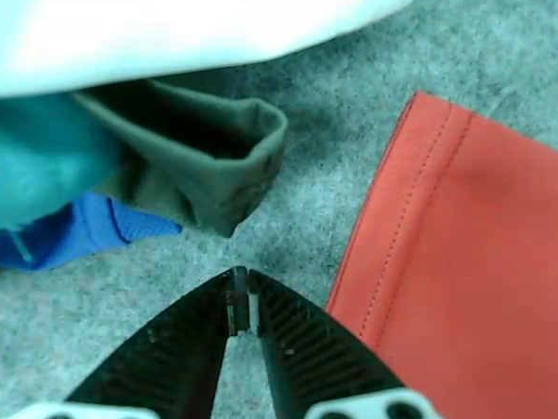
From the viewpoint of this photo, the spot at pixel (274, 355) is 9.4 cm away.
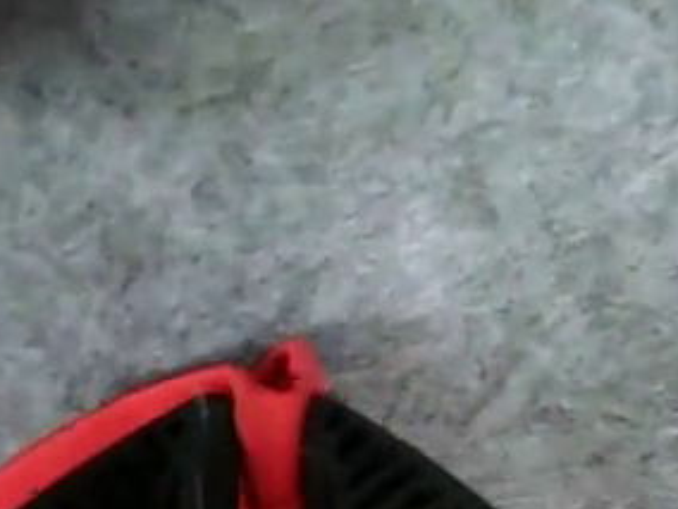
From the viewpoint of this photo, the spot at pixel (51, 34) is 10.5 cm away.
